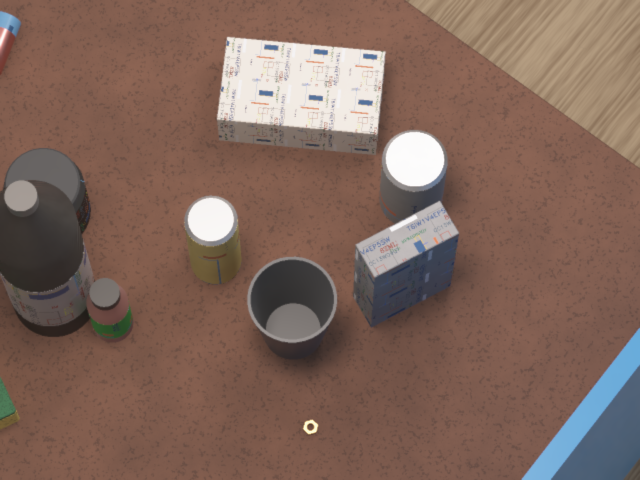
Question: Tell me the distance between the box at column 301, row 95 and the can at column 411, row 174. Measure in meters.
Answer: 0.17 m.

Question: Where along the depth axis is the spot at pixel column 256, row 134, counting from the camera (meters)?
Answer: 2.59 m.

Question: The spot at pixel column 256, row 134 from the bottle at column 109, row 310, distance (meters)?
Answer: 0.26 m.

